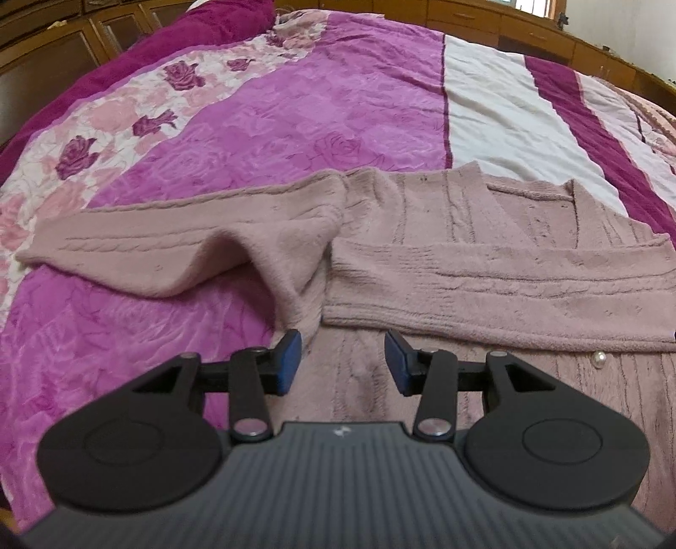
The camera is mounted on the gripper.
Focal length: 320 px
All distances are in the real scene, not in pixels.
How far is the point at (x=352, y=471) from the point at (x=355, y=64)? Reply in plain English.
Roughly 83.2 centimeters.
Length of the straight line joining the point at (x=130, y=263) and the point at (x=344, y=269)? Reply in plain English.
That's roughly 18.4 centimeters.
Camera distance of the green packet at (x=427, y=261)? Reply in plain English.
I can't spot any green packet.
